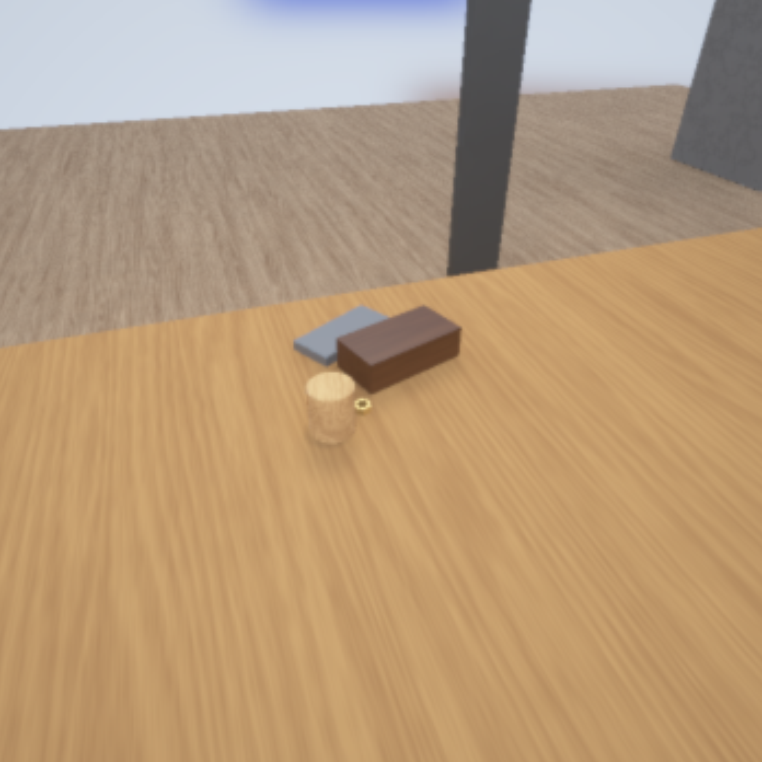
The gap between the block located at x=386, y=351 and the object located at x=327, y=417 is 2.5 centimetres.
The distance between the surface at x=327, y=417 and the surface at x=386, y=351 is 7.0 centimetres.
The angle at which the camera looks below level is 36°.
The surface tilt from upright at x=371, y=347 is 89°.
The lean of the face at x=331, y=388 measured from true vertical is 89°.
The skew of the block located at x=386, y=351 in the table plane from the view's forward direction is 53°.
